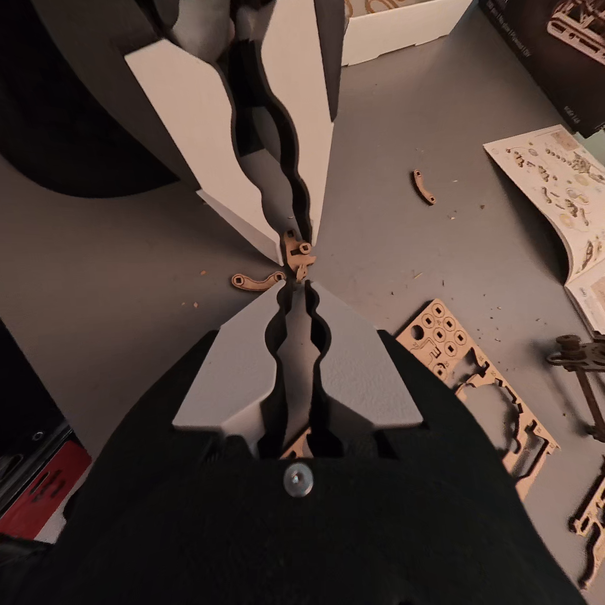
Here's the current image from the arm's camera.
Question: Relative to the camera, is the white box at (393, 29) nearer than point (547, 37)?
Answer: yes

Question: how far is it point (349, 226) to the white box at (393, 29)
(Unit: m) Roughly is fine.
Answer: Looks like 0.18 m.

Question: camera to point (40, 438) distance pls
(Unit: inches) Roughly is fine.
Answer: 7 in, roughly.

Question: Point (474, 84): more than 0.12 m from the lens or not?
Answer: yes

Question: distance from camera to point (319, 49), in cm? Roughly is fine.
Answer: 10 cm from the camera.

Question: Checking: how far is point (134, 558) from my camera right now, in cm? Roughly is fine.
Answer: Looks like 4 cm.

